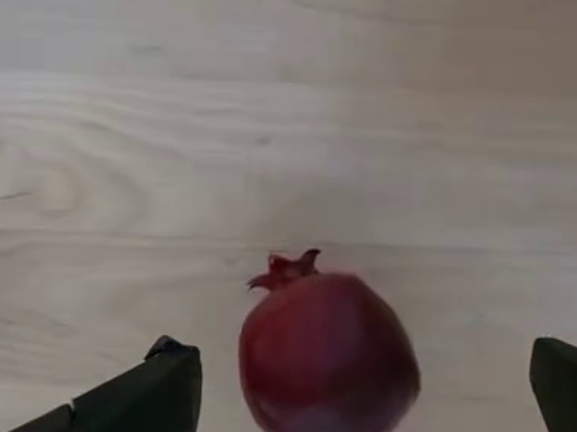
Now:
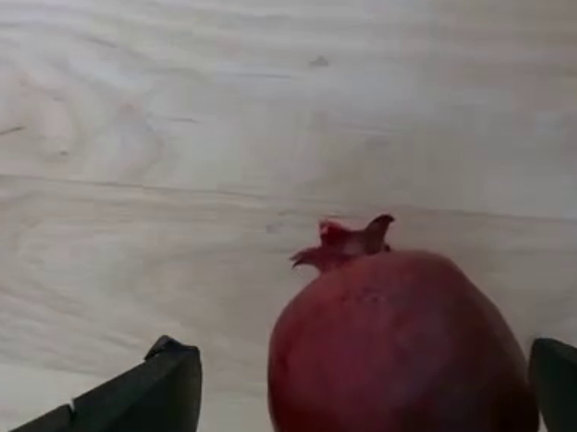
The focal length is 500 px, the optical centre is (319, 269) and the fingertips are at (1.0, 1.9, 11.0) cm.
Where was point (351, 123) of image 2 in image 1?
[286, 184]
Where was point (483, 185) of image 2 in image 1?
[382, 224]
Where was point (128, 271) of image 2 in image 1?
[114, 300]
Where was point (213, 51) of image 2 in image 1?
[184, 133]
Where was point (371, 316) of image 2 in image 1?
[308, 320]
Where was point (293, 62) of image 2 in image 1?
[244, 141]
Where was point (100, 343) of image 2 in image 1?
[93, 359]
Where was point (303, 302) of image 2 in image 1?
[259, 313]
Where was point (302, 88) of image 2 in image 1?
[252, 159]
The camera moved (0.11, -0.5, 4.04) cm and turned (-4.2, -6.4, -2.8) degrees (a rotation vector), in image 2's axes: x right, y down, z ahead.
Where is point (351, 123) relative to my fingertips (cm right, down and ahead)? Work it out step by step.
In image 1: (286, 184)
Lens distortion: small
Without the rotation = (286, 184) rotated by (4.2, 6.4, 2.8) degrees = (347, 146)
Parallax in y = 146 - 123 = 23 px
Pixels from centre = 146 - 269 = -123 px
Depth = (focal length × move down - pixels from centre × move ahead) / parallax = (500 × (-0.5) - (-123) × 4.04) / 23 = (-250 - (-496.92)) / 23 = 246.92 / 23 = 10.7 cm
Right of the camera = (x - centre x) × depth / focal length = (351 - 319) × 10.7 / 500 = 0.7 cm
Down from the camera = (y - centre y) × depth / focal length = (123 - 269) × 10.7 / 500 = -3.1 cm
From the fingertips = (right, down, depth) - fingertips = (0.7, -3.1, 10.7) - (1.0, 1.9, 11.0) = (-0.3, -5.0, -0.3) cm
Would closing now pinch that exact spot? no
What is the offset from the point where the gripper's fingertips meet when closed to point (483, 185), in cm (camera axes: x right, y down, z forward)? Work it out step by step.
In image 1: (382, 224)
Lens distortion: small
Without the rotation = (382, 224) rotated by (4.2, 6.4, 2.8) degrees = (444, 190)
Parallax in x = 444 - 483 = -39 px
Pixels from centre = 444 - 319 = 125 px
Depth = (focal length × move right - pixels from centre × move ahead) / parallax = (500 × 0.11 - 125 × 4.04) / (-39) = (55 - 505) / (-39) = -450 / (-39) = 11.5 cm
Right of the camera = (x - centre x) × depth / focal length = (483 - 319) × 11.5 / 500 = 3.8 cm
Down from the camera = (y - centre y) × depth / focal length = (185 - 269) × 11.5 / 500 = -1.9 cm
From the fingertips = (right, down, depth) - fingertips = (3.8, -1.9, 11.5) - (1.0, 1.9, 11.0) = (2.8, -3.8, 0.5) cm
Would closing now pinch that exact spot? no
